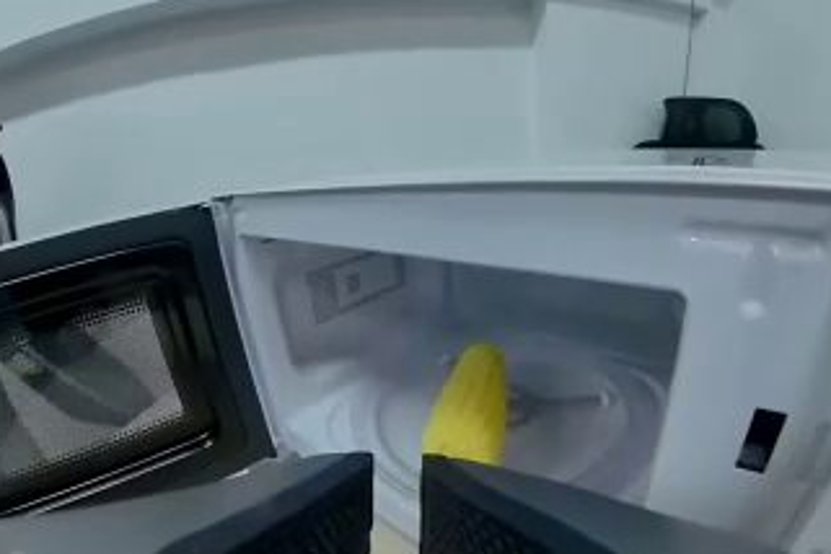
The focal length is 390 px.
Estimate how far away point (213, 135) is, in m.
1.000
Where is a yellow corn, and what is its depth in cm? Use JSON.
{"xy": [467, 405], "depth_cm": 25.6}
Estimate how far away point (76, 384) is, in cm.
24.2
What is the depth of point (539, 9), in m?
1.014
